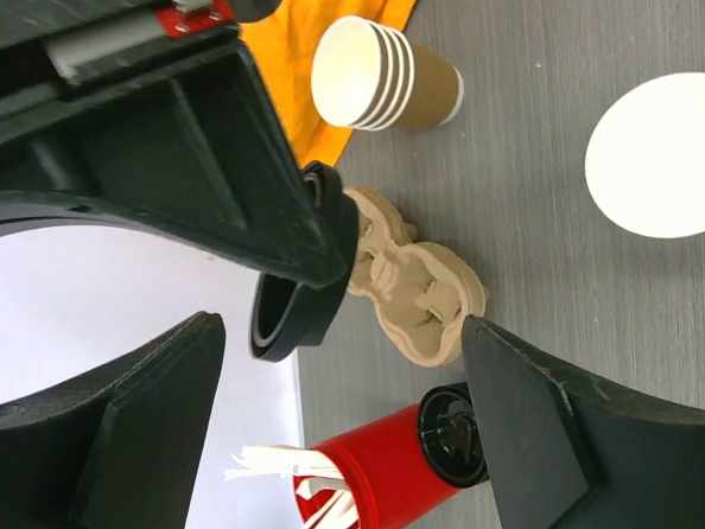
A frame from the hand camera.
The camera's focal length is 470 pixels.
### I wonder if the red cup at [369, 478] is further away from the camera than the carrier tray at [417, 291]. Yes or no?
No

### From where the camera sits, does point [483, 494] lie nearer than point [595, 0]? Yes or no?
No

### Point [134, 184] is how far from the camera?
~14 cm

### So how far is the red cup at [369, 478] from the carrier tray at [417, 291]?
~19 cm

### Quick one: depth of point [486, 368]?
~12 cm

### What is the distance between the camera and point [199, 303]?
~67 cm

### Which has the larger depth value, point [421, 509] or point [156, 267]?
Point [156, 267]

